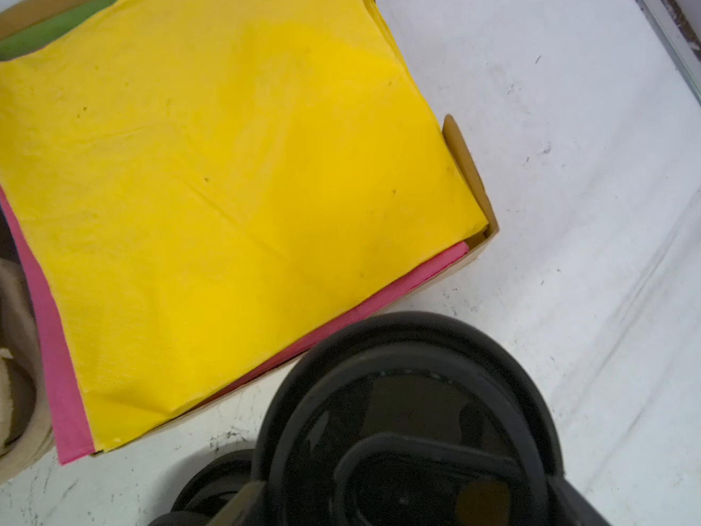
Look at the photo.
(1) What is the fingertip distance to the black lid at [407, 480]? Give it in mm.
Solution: 8 millimetres
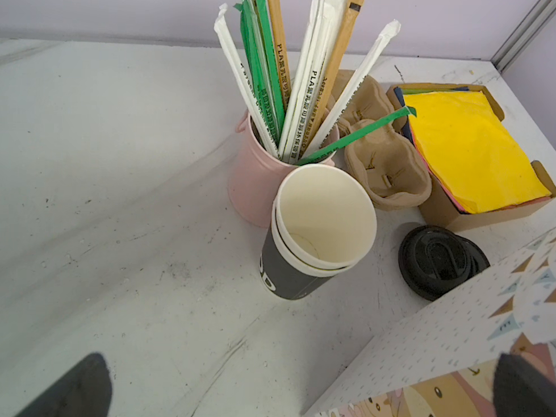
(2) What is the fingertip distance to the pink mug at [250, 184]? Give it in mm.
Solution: 300 millimetres
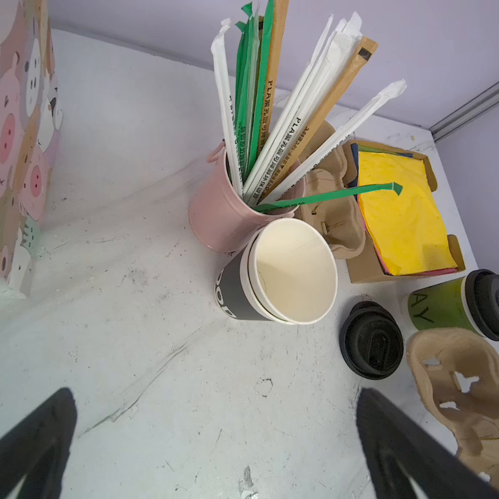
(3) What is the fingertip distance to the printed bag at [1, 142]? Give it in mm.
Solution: 174 millimetres
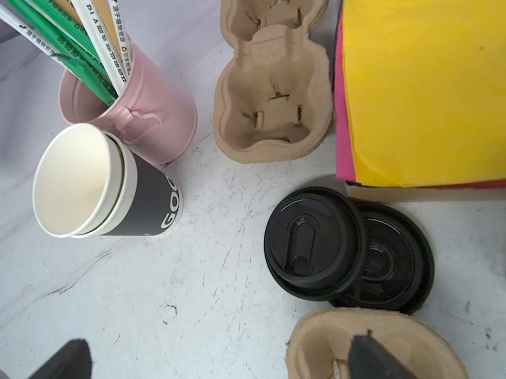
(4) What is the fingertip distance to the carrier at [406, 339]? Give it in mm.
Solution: 166 millimetres
